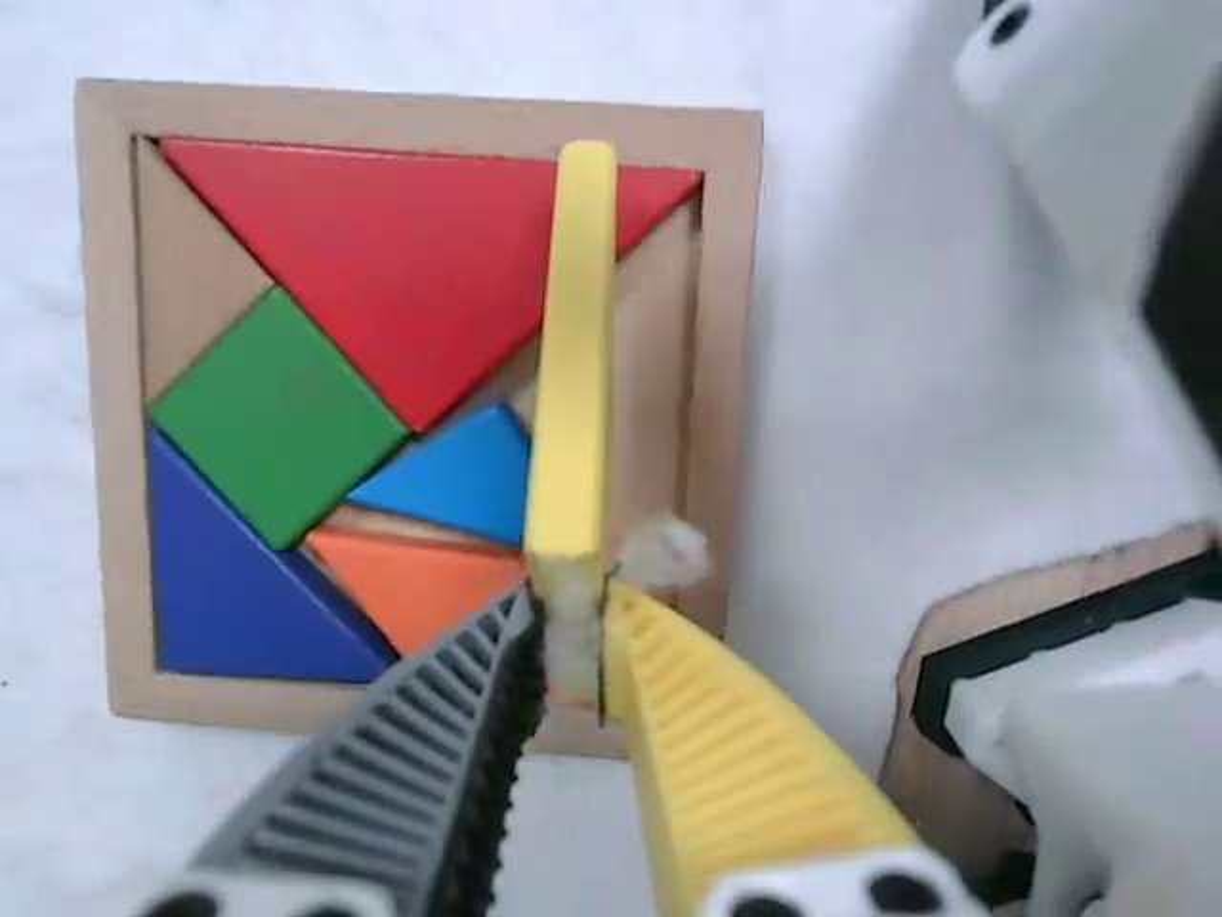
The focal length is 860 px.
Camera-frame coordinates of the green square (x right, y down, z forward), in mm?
(-61, -8, 157)
